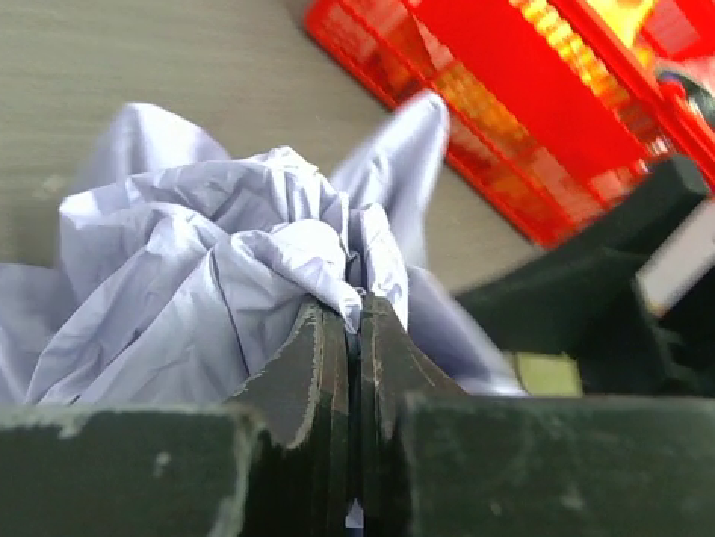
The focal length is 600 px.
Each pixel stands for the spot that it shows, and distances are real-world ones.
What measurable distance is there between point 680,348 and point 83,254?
213 mm

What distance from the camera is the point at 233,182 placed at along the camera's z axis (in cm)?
18.9

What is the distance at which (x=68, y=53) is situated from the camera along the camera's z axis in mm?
430

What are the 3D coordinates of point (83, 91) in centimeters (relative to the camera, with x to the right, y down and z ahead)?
(-20.0, -13.0, 42.8)

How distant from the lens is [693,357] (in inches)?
8.17

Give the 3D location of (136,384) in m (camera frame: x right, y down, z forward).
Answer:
(-0.061, 0.032, 0.167)

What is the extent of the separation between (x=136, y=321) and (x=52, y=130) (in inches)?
11.31

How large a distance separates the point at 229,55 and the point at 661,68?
16.70 inches

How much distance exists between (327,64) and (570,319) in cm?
44.1

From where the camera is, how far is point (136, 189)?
0.665ft

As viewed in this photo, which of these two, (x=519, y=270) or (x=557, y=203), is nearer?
(x=519, y=270)

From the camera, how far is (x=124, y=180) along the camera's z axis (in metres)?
0.205

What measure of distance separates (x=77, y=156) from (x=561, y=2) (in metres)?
0.380

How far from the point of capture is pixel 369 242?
173 mm

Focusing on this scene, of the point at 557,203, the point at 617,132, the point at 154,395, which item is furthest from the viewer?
the point at 557,203

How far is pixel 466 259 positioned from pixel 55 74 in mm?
410

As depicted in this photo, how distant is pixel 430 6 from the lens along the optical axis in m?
0.505

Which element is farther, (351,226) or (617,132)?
(617,132)

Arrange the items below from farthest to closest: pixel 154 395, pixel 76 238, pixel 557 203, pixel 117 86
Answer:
pixel 557 203 → pixel 117 86 → pixel 76 238 → pixel 154 395

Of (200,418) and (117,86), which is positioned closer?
(200,418)

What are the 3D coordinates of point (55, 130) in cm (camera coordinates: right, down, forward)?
(-20.9, -9.5, 40.6)

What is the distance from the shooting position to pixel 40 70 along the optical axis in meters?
0.413

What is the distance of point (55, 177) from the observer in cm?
39.6
